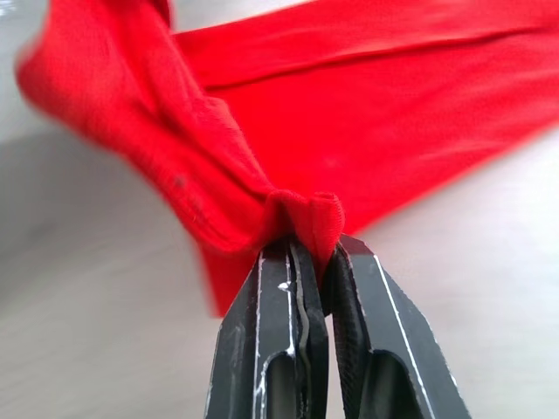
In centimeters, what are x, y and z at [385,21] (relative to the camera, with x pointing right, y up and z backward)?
(7.8, 13.8, -24.8)

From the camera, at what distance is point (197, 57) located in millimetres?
246

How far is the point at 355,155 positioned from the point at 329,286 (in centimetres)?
13.5

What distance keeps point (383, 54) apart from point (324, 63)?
0.042 metres

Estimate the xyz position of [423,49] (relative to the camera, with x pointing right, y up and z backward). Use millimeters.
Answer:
(100, 111, -234)

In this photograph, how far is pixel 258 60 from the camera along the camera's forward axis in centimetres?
24.1

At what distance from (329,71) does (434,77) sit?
6.9cm

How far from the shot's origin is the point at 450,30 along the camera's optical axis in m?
0.239

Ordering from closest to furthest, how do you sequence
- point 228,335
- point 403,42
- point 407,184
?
point 228,335, point 407,184, point 403,42

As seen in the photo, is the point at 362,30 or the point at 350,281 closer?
the point at 350,281

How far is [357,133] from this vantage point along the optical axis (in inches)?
8.21

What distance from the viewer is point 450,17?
0.807ft

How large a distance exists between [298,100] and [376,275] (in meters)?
0.178

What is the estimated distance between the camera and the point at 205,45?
250mm

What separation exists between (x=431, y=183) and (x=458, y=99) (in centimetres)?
6.9

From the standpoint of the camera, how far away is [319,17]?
25.4 cm

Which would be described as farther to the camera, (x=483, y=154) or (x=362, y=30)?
(x=362, y=30)

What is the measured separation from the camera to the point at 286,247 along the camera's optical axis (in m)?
0.077

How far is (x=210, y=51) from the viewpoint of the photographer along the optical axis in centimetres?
24.8

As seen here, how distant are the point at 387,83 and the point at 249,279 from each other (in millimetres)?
199

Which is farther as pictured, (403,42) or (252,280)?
(403,42)

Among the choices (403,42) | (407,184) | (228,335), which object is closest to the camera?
(228,335)

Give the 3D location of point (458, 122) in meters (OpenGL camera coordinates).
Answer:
(0.108, 0.051, -0.202)
